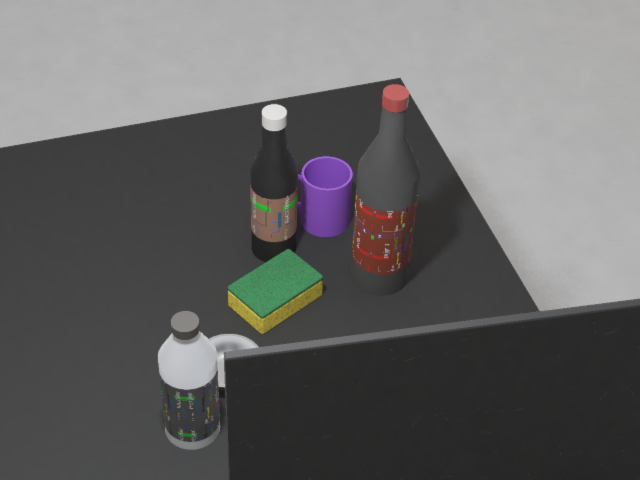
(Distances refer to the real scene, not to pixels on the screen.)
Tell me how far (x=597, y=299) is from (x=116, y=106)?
1225 mm

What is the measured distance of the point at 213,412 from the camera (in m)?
1.38

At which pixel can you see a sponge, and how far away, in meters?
(275, 290), 1.541 meters

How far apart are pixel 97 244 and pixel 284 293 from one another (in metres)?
0.28

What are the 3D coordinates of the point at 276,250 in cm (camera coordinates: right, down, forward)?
(-5.7, 1.4, 160.7)

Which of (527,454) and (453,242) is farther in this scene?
(453,242)

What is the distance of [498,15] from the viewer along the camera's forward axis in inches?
129.04

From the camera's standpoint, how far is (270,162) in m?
1.51

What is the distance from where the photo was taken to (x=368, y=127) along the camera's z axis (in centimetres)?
183.0

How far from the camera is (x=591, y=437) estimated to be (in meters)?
1.00

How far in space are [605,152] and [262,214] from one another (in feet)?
5.01

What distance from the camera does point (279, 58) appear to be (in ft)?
10.21

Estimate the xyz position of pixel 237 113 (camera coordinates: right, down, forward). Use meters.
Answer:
(-0.124, -0.190, 1.845)

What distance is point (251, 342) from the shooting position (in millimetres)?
1490

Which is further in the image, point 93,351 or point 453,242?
point 453,242

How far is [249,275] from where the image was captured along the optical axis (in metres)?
1.56

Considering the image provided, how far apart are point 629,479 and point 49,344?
29.76 inches

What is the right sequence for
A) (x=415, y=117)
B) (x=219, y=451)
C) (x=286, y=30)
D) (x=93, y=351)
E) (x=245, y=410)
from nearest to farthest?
(x=245, y=410), (x=219, y=451), (x=93, y=351), (x=415, y=117), (x=286, y=30)
